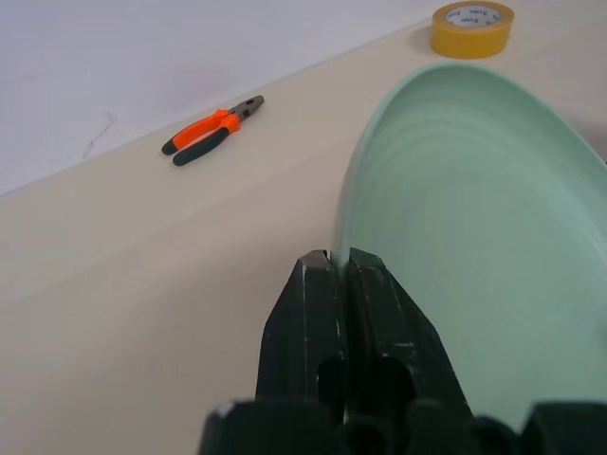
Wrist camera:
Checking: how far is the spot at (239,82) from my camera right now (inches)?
The spot at (239,82) sits about 19.9 inches away.
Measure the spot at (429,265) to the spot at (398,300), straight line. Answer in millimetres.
Approximately 67 millimetres.
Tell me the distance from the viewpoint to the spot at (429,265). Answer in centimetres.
Around 13.4 centimetres.
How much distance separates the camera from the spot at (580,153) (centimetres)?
Maybe 18.9 centimetres.
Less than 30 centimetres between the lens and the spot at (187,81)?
Nope.
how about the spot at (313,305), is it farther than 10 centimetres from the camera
Nope.
